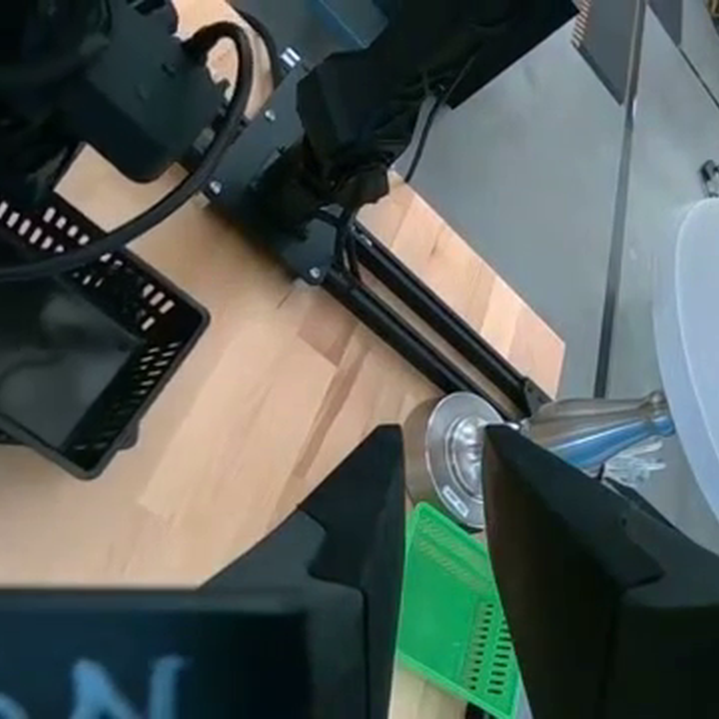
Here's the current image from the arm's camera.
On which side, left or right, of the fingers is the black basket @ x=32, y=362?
The black basket @ x=32, y=362? left.

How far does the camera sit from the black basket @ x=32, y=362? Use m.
Roughly 0.385 metres from the viewpoint.

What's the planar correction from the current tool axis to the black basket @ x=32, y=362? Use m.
It's 0.215 metres to the left and 0.080 metres down.

